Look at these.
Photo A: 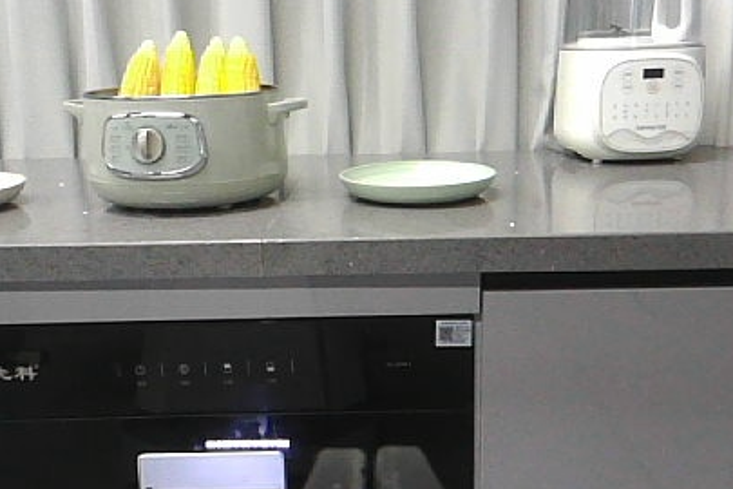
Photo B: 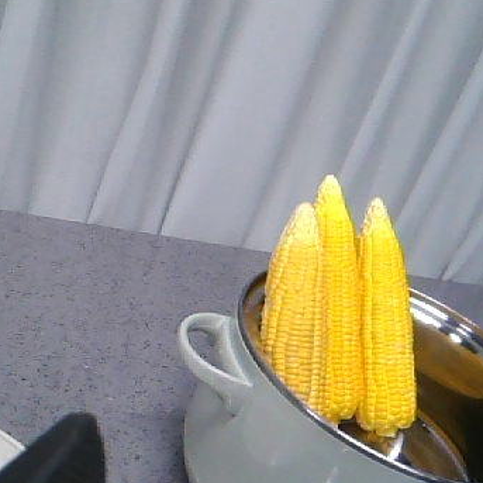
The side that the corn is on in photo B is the right.
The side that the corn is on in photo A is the left.
